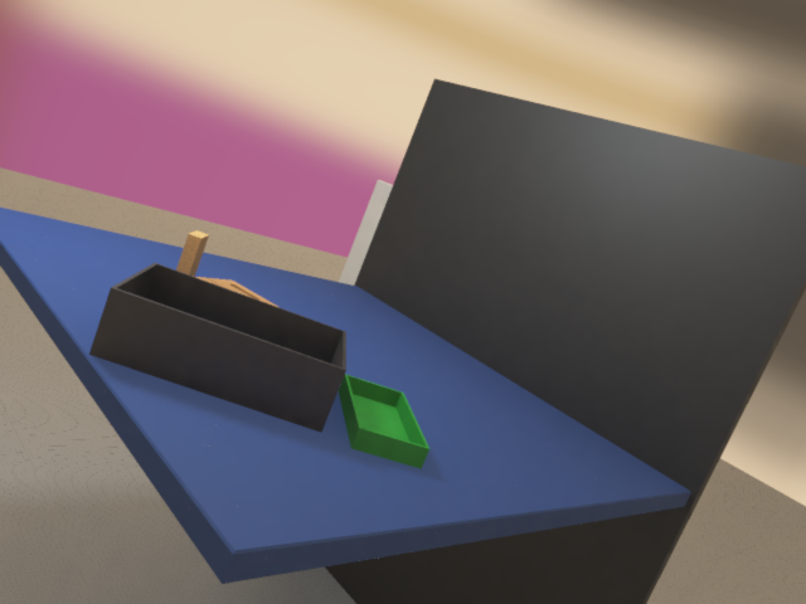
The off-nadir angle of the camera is 81°.
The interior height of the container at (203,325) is 76 mm.
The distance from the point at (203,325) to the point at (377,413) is 275 mm.
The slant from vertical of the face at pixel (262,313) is 0°.
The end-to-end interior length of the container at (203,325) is 262 mm.
